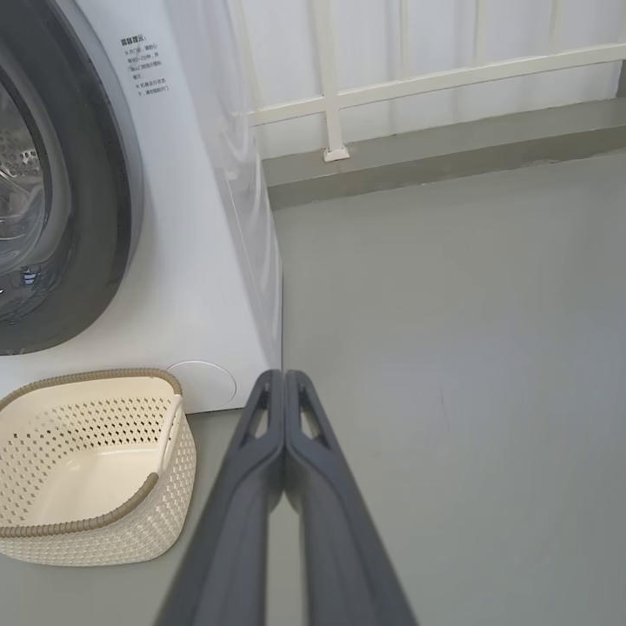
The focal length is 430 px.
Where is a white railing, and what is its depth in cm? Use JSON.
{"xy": [562, 57], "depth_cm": 103.8}
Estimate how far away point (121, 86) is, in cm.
36.8
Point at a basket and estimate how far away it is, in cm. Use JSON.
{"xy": [71, 489], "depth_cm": 59.3}
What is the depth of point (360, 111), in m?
1.203
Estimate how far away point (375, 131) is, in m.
1.237
